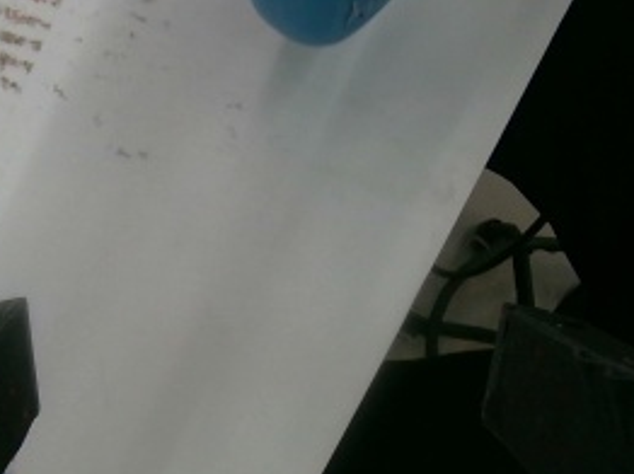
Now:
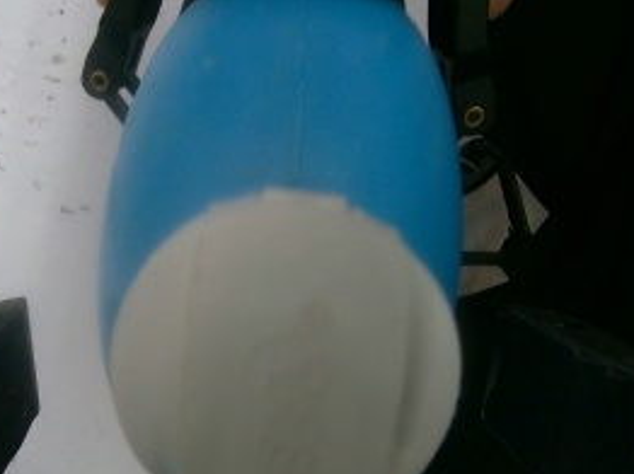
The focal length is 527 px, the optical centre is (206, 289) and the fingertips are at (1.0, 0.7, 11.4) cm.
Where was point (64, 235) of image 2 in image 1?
[115, 179]
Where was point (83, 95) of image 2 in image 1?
[166, 39]
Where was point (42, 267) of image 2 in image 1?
[82, 210]
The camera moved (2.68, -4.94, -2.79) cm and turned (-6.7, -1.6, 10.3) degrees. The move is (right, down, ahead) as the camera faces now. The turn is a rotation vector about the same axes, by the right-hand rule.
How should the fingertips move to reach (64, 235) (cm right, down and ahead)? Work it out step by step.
Same point in image 1: (115, 179)
Lens distortion: small
Corrected for the turn = (115, 179) rotated by (6.7, 1.6, -10.3) degrees = (103, 131)
Shift in y = 131 - 235 = -104 px
Pixels from centre = 131 - 289 = -158 px
Depth = (focal length * move down - pixels from centre * move ahead) / shift = (527 * (-4.94) - (-158) * (-2.79)) / (-104) = (-2603.38 - 440.82) / (-104) = -3044.2 / (-104) = 29.3 cm
Right of the camera = (x - centre x) * depth / focal length = (64 - 206) * 29.3 / 527 = -7.9 cm
Down from the camera = (y - centre y) * depth / focal length = (235 - 289) * 29.3 / 527 = -3.0 cm
From the fingertips = (right, down, depth) - fingertips = (-7.9, -3.0, 29.3) - (1.0, 0.7, 11.4) = (-8.9, -3.7, 17.9) cm
Between the fingers? no
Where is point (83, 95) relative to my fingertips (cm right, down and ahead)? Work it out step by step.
Same point in image 1: (166, 39)
Lens distortion: small
Corrected for the turn = (166, 39) rotated by (6.7, 1.6, -10.3) degrees = (126, -29)
Shift in y = -29 - 95 = -124 px
Pixels from centre = -29 - 289 = -318 px
Depth = (focal length * move down - pixels from centre * move ahead) / shift = (527 * (-4.94) - (-318) * (-2.79)) / (-124) = (-2603.38 - 887.22) / (-124) = -3490.6 / (-124) = 28.1 cm
Right of the camera = (x - centre x) * depth / focal length = (83 - 206) * 28.1 / 527 = -6.6 cm
Down from the camera = (y - centre y) * depth / focal length = (95 - 289) * 28.1 / 527 = -10.3 cm
From the fingertips = (right, down, depth) - fingertips = (-6.6, -10.3, 28.1) - (1.0, 0.7, 11.4) = (-7.6, -11.0, 16.7) cm
Between the fingers? no
